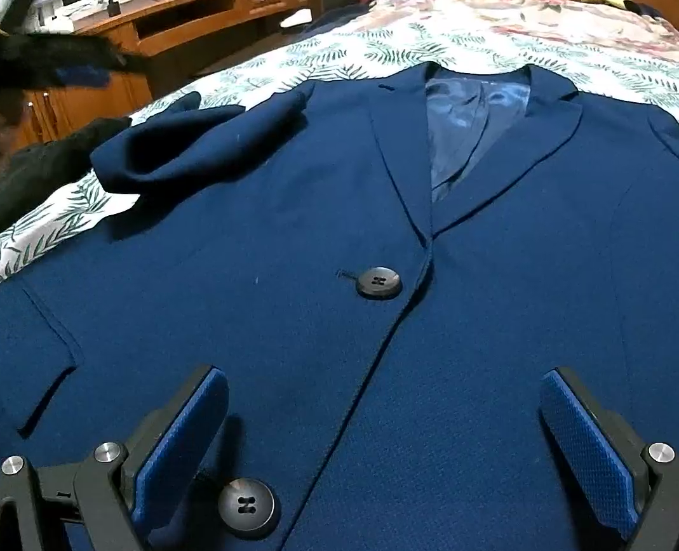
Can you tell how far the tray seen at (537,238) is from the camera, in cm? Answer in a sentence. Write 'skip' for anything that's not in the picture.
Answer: skip
